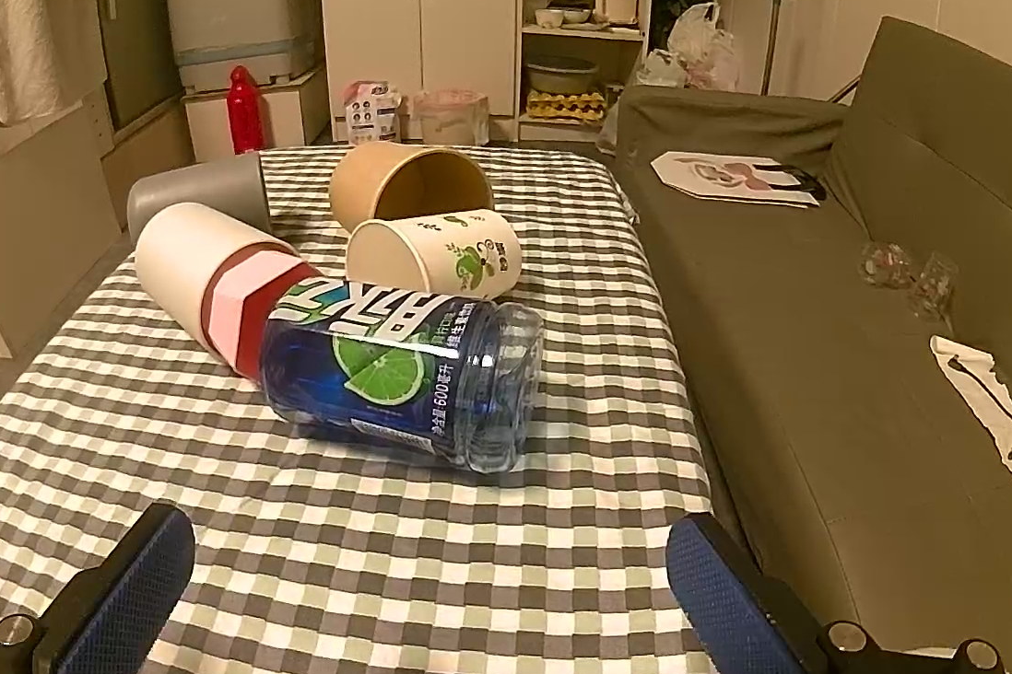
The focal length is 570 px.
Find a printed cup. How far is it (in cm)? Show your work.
Position in the image: (471, 249)
Edges: (351, 239), (520, 258)
Size in pixels = sqrt((520 - 351)**2 + (258 - 239)**2) = 170 px
Physical size ~ 9.4 cm
Distance = focal length * physical size / size in pixels = 570 * 9.4 / 170 = 31.5 cm
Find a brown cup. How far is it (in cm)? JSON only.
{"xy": [384, 179], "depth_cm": 31.0}
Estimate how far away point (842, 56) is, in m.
1.016
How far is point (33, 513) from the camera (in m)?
0.215
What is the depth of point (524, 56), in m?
1.918
